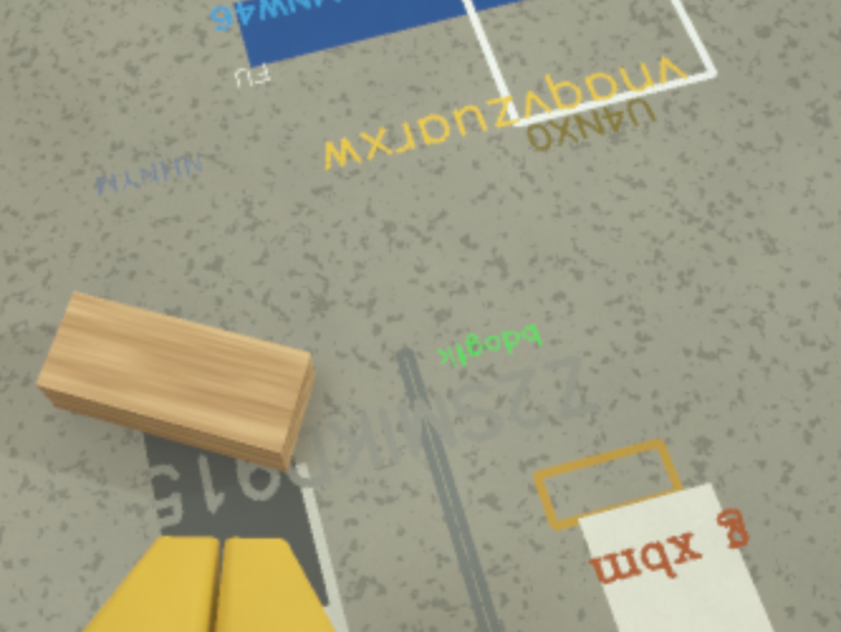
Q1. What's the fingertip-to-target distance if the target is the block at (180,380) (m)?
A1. 0.089 m

